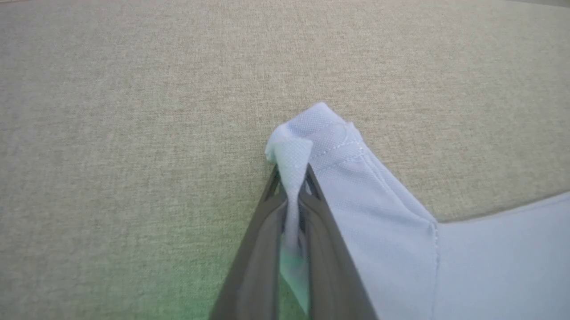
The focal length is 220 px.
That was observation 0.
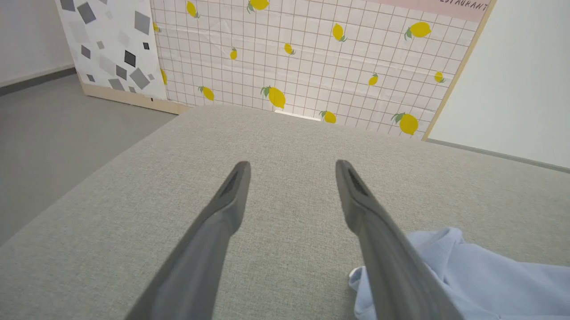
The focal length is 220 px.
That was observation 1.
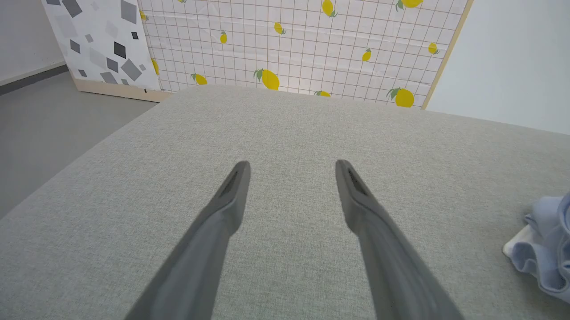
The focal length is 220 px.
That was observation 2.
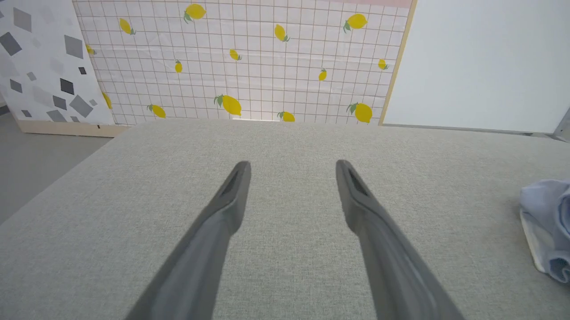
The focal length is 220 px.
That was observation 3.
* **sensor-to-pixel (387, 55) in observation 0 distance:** 14 centimeters.
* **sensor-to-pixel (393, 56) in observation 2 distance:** 82 centimeters.
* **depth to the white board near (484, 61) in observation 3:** 95 centimeters.
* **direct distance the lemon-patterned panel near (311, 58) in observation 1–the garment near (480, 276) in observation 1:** 82 centimeters.
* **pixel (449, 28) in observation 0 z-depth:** 16 centimeters.
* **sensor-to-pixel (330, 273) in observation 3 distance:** 19 centimeters.
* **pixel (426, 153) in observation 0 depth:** 11 centimeters.
